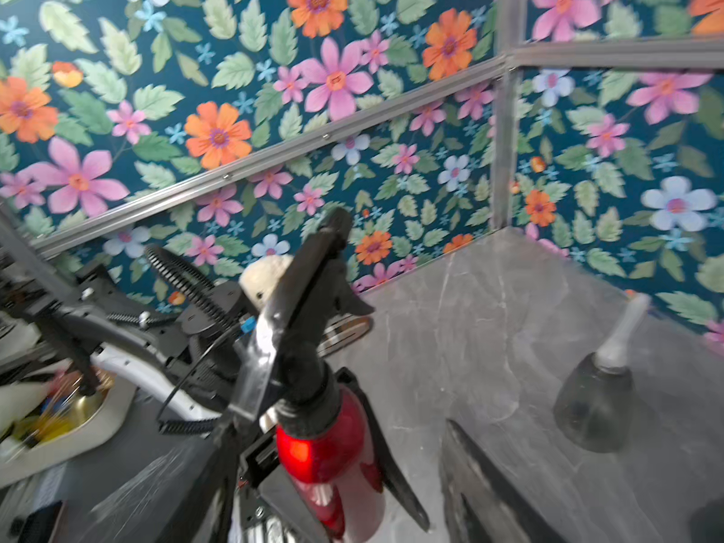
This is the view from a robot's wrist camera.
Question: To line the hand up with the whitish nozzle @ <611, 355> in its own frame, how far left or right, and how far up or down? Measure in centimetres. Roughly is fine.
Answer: right by 33, down by 16

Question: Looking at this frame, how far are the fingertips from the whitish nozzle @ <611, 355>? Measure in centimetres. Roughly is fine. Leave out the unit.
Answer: 43

